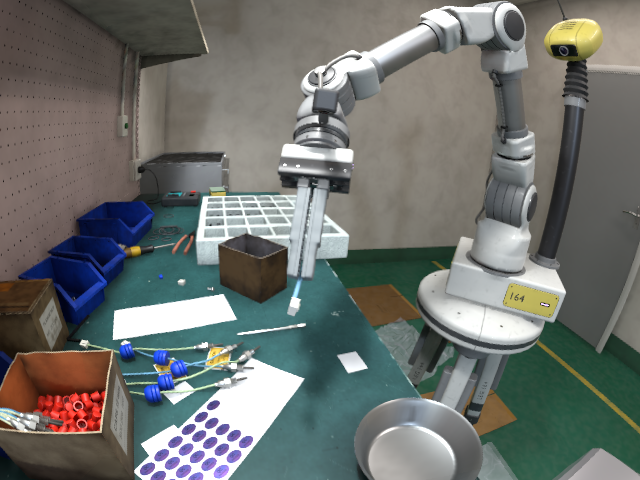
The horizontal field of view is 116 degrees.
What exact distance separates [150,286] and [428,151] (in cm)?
263.8

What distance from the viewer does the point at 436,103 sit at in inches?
99.29

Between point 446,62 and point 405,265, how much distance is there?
1957 mm

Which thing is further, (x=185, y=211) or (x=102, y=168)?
(x=185, y=211)

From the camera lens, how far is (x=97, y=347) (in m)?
0.37

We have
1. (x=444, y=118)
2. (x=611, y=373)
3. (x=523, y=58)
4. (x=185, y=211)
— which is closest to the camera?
(x=523, y=58)

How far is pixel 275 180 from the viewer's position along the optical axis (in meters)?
2.41

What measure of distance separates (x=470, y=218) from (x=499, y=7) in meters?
3.02

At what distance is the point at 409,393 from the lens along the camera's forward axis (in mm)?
375

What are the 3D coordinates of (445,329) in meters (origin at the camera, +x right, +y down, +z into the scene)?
(0.263, 0.188, 0.608)

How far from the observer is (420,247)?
300.5cm

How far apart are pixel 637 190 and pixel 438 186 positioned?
1.81 meters

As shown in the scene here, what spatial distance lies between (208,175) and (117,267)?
1.02 m

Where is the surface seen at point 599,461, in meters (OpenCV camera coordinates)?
(0.185, 0.147, 0.112)

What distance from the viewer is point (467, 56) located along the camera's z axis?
2424mm

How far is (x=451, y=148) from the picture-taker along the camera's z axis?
272.1 cm

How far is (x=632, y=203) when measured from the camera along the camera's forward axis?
54.09 inches

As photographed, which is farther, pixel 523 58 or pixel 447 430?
pixel 523 58

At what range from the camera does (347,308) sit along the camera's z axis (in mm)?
573

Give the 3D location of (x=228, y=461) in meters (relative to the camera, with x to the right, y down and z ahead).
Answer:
(-0.094, 0.228, 0.259)

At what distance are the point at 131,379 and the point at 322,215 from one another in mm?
331

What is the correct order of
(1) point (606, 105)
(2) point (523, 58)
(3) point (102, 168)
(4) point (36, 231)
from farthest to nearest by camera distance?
1. (1) point (606, 105)
2. (3) point (102, 168)
3. (4) point (36, 231)
4. (2) point (523, 58)

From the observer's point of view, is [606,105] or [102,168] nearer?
[102,168]
